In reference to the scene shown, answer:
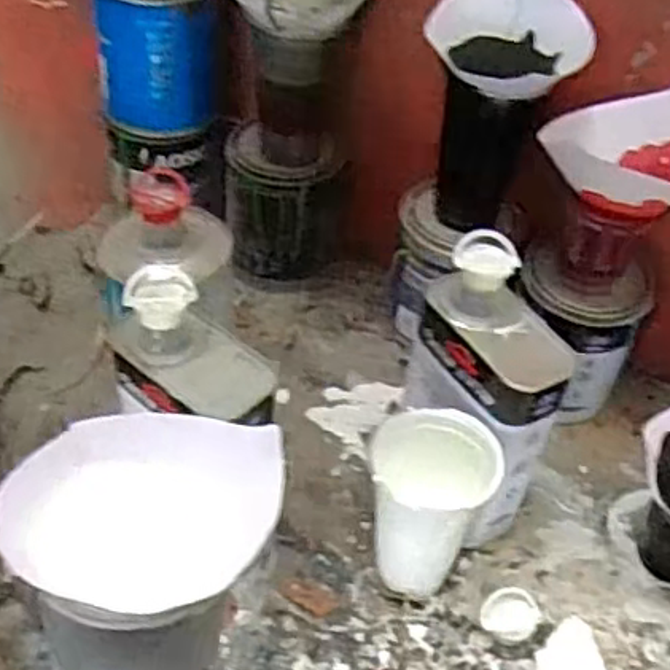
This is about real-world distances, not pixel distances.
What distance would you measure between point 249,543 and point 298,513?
12.62 inches

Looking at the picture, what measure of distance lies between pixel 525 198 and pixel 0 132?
742 mm

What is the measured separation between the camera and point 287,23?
0.671m

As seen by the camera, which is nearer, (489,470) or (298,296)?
(489,470)

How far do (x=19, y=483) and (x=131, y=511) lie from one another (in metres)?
0.048

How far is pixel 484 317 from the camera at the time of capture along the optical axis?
2.084 feet

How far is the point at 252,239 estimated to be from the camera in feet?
2.841

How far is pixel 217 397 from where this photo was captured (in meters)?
0.573

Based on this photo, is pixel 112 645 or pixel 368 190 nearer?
pixel 112 645

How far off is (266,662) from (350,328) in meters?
0.343

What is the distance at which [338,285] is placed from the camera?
2.992 feet

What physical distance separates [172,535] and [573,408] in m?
0.461

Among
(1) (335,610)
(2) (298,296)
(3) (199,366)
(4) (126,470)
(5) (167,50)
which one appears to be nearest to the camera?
(4) (126,470)

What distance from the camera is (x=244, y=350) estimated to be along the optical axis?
1.953ft

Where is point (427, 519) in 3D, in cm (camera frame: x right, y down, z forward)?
(6.0, 12.1, 60.2)

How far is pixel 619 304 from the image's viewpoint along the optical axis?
723mm

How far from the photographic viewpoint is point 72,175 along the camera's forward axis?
1147 millimetres

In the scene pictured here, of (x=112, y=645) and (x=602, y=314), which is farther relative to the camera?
(x=602, y=314)

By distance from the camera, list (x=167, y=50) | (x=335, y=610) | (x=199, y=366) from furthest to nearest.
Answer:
(x=167, y=50) > (x=335, y=610) > (x=199, y=366)

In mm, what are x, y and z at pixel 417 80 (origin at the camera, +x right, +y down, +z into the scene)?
(77, -235, 858)

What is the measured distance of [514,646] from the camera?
25.63 inches

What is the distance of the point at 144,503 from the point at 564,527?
1.388ft

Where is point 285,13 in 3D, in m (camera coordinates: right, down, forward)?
(-0.035, -0.231, 0.670)
